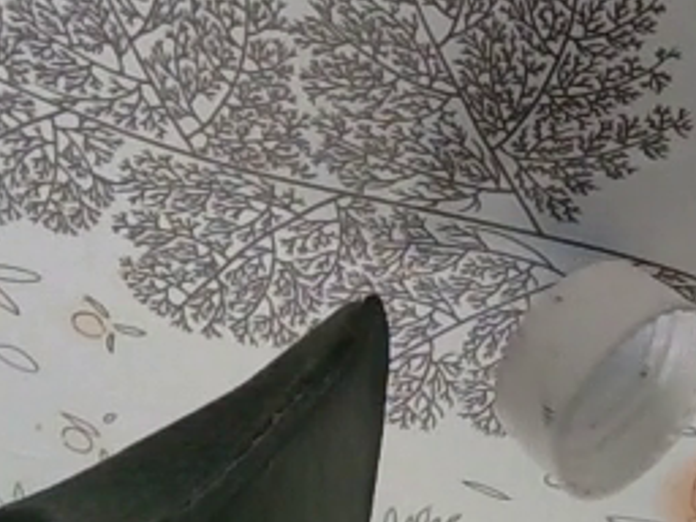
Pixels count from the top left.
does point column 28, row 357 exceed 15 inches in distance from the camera no
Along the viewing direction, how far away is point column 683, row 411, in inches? ~6.2 inches
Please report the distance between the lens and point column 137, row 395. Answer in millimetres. ~197 millimetres
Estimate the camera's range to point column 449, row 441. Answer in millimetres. ~183 millimetres
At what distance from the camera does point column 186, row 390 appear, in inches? ~7.6 inches
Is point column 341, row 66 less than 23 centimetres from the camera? yes
